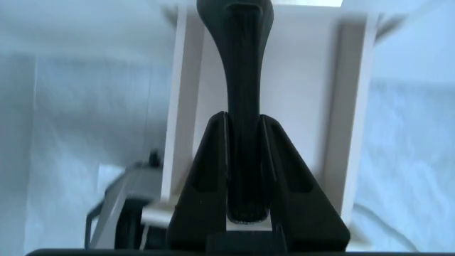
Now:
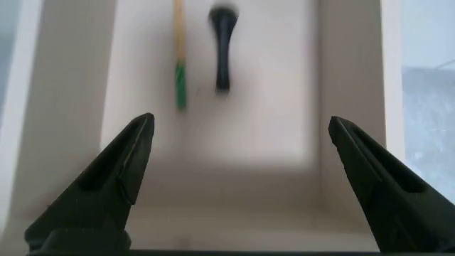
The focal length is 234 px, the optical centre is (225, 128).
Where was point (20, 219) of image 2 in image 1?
[173, 197]
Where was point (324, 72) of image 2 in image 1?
[335, 119]
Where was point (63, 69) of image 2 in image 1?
[184, 123]
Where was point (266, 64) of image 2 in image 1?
[298, 107]
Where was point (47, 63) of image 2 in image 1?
[180, 125]
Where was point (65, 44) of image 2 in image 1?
[184, 110]
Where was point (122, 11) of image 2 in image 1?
[206, 71]
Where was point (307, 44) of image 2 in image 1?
[328, 94]
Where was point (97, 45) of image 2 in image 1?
[194, 99]
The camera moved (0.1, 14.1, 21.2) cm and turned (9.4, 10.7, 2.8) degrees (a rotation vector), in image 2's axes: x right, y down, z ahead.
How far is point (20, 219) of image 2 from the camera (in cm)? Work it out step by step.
Match in image 1: (173, 197)
Lens distortion: small
Without the rotation = (173, 197) rotated by (-9.4, -10.7, -2.8) degrees = (124, 251)
Parallax in x = 124 - 20 = 104 px
Pixels from centre = 124 - 225 = -101 px
Depth = (focal length × move right - pixels from centre × move ahead) / parallax = (234 × 0.1 - (-101) × 21.2) / 104 = (23.4 - (-2141.2)) / 104 = 2164.6 / 104 = 20.8 cm
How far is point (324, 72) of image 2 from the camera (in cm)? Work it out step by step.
Match in image 1: (335, 119)
Lens distortion: small
Without the rotation = (335, 119) rotated by (-9.4, -10.7, -2.8) degrees = (286, 153)
Parallax in y = 153 - 72 = 81 px
Pixels from centre = 153 - 128 = 25 px
Depth = (focal length × move down - pixels from centre × move ahead) / parallax = (234 × 14.1 - 25 × 21.2) / 81 = (3299.4 - 530) / 81 = 2769.4 / 81 = 34.2 cm
